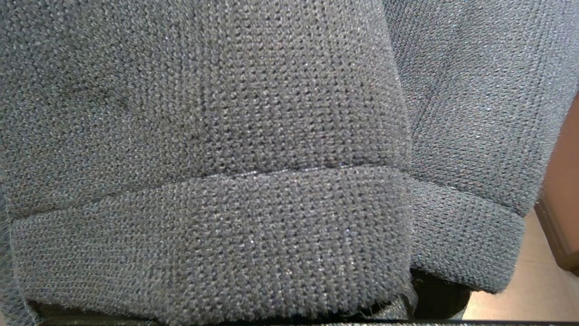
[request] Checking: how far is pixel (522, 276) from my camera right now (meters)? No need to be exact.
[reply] 0.72 meters
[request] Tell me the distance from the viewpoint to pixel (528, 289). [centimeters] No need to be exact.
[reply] 71 centimeters
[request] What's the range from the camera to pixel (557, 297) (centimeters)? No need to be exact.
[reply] 70 centimeters
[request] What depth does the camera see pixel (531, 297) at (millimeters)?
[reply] 694 millimeters
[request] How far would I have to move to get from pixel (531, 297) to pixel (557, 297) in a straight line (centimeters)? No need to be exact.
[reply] 6 centimeters
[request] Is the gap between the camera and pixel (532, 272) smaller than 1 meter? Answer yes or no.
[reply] yes
